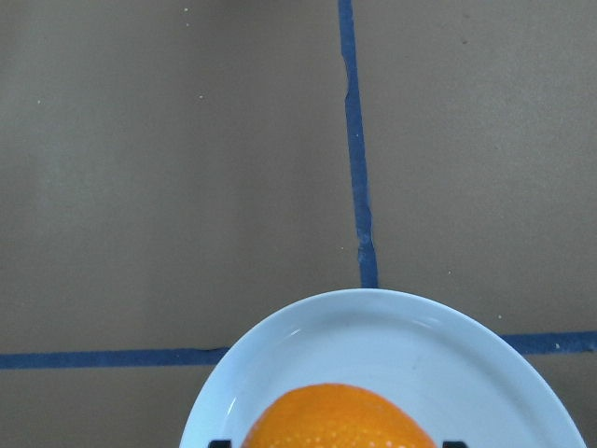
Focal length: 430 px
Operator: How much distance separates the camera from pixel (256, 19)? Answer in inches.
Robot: 13.0
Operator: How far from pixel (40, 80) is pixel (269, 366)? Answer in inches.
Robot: 12.8
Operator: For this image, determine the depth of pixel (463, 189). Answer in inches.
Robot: 9.5
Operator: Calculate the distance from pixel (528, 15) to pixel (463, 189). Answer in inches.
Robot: 4.9
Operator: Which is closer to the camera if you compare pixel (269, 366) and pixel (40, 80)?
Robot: pixel (269, 366)
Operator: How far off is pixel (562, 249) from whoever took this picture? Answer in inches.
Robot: 8.6
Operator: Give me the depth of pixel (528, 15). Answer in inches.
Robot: 10.5
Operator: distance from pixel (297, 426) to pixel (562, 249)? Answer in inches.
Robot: 6.2
